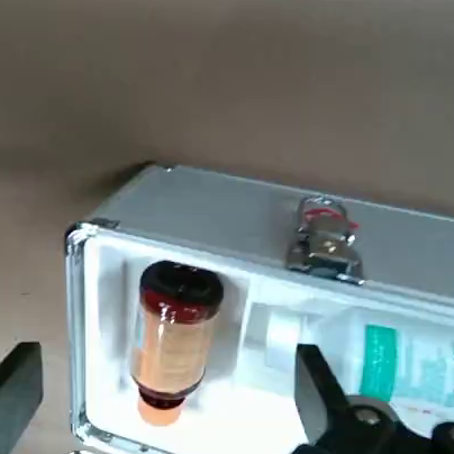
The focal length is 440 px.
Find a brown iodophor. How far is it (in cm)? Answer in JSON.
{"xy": [172, 344], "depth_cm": 22.1}
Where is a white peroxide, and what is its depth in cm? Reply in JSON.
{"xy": [411, 365], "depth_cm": 19.3}
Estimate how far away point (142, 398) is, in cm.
25.7
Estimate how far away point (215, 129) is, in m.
0.298
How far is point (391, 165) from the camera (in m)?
0.276
